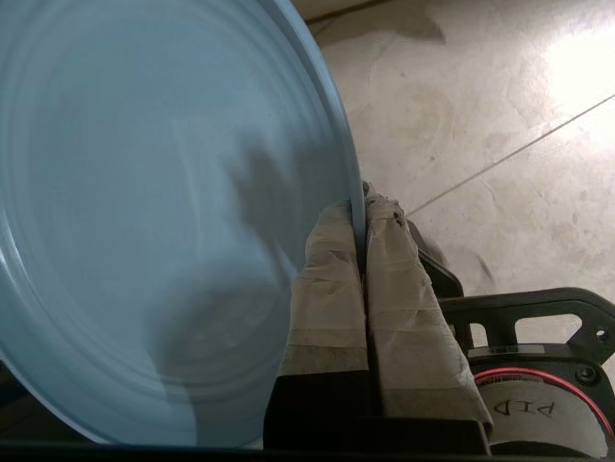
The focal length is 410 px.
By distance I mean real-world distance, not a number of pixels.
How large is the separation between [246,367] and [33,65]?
15.2cm

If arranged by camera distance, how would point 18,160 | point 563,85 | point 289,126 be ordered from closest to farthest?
point 289,126
point 18,160
point 563,85

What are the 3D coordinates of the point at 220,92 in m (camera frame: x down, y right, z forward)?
(-0.053, -0.033, 0.160)

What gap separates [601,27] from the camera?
1.732 ft

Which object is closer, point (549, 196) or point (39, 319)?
point (39, 319)

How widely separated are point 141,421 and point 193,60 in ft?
0.523

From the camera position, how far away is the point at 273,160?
160mm

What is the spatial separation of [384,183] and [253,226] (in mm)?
536

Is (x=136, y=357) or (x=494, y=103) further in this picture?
(x=494, y=103)

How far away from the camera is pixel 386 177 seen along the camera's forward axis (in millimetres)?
678

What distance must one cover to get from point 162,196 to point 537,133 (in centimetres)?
57.4

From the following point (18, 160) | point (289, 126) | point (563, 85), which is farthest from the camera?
point (563, 85)

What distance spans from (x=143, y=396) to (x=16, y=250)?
0.089m

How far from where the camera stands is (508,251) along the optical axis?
63.0 centimetres

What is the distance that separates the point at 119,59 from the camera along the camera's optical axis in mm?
167

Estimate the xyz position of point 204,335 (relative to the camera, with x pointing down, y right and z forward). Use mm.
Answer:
(48, -47, 192)

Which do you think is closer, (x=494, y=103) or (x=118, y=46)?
(x=118, y=46)

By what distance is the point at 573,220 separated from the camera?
0.586 meters

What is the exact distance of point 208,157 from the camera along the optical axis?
17.2 centimetres

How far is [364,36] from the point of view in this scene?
64.5 cm

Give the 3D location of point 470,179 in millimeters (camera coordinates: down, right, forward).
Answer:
(-79, 252, 629)

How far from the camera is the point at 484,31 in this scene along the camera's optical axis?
581mm

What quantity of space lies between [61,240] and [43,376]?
6.1cm
